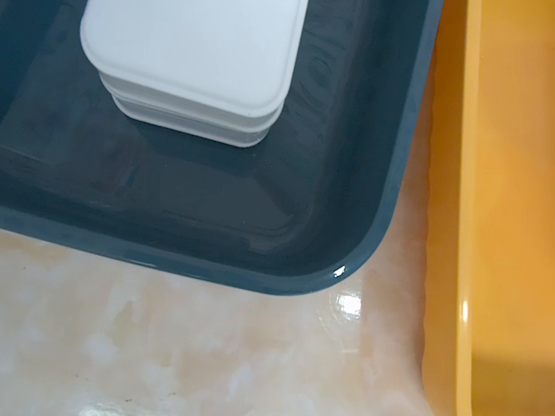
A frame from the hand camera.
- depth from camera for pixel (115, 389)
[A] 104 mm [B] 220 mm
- B
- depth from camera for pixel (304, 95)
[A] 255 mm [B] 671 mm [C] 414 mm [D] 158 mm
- A
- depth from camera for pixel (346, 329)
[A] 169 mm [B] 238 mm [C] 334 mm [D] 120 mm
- B
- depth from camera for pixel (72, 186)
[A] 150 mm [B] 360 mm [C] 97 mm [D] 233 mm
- D
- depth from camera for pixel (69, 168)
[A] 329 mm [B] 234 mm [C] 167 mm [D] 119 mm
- B
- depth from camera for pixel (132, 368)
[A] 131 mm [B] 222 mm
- B
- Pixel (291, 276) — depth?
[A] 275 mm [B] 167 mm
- B
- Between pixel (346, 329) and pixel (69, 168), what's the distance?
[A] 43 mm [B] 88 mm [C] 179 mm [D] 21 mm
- C
